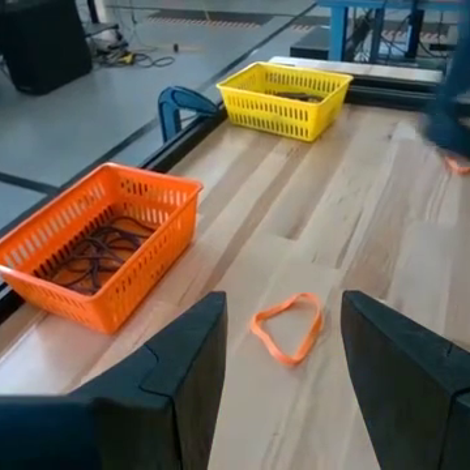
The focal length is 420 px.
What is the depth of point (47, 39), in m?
3.088
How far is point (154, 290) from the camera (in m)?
0.353
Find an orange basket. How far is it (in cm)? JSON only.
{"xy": [148, 196], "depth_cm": 40.1}
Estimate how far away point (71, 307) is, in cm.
29.7
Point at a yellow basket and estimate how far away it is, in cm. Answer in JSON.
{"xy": [278, 115], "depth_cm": 53.7}
